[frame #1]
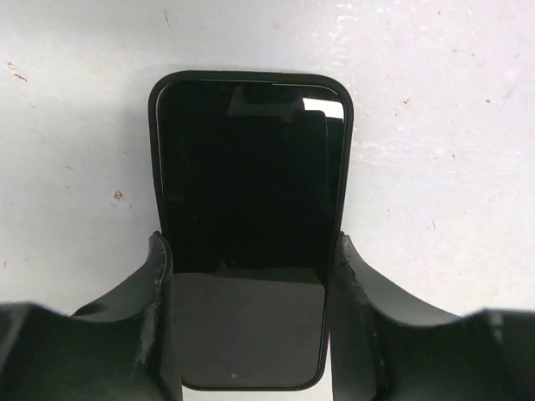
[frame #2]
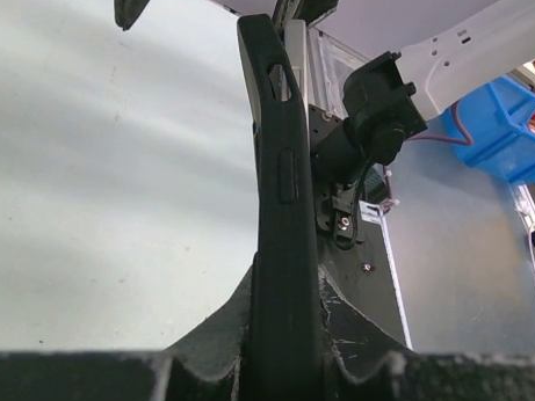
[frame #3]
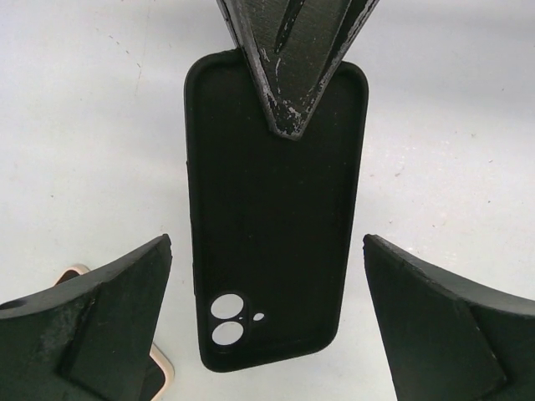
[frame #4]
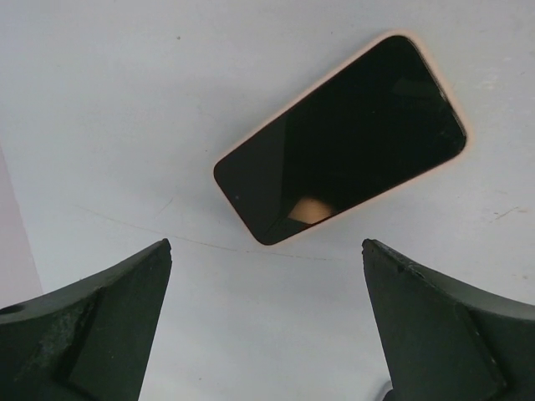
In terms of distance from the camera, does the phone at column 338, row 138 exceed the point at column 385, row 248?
yes
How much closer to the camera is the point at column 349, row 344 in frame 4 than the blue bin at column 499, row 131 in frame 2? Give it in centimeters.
47.8 centimetres
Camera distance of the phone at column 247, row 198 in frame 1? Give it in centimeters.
roughly 13.6 centimetres
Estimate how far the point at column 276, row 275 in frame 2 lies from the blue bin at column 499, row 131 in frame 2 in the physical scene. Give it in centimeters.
roughly 75.7 centimetres
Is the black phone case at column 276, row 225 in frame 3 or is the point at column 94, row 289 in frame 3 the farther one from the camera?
the black phone case at column 276, row 225 in frame 3
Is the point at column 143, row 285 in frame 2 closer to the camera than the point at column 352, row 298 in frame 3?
no
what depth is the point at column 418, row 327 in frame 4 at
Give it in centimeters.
roughly 9.1 centimetres
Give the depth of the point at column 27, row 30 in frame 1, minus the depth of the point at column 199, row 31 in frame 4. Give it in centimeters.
-8.6 centimetres
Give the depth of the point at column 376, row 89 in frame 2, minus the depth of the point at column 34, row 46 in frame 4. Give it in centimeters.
17.5 centimetres
